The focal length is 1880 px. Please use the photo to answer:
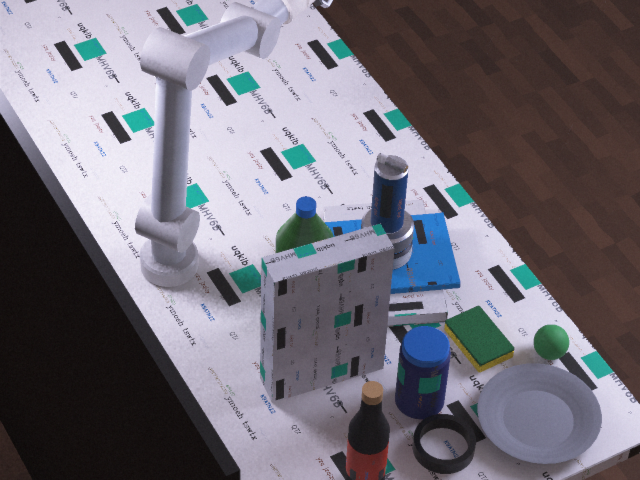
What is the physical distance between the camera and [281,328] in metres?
2.777

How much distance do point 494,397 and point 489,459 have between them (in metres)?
0.110

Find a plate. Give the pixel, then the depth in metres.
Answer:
[539,413], 2.905 metres

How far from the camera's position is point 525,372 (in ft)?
9.655

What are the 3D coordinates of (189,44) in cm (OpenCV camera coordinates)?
(-19.2, -28.8, 276.0)

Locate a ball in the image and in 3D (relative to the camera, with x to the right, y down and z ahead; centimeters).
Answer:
[551,342], at (36.3, 16.1, 294.1)

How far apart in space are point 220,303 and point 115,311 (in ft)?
1.696

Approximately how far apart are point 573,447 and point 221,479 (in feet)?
2.352

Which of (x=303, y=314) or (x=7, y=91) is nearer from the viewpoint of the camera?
(x=303, y=314)

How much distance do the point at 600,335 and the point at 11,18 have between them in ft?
4.465

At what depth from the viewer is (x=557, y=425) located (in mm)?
2891

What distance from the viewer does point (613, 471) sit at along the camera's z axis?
364.8 cm

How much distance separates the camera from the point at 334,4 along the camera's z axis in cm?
453.9

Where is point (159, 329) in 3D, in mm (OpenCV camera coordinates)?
(-256, 143, 2998)

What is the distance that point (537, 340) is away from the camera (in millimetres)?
2954

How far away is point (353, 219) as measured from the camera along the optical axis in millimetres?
3135

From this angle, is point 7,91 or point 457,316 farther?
point 7,91

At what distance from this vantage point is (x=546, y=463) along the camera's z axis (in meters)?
2.823

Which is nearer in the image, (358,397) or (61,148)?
(358,397)
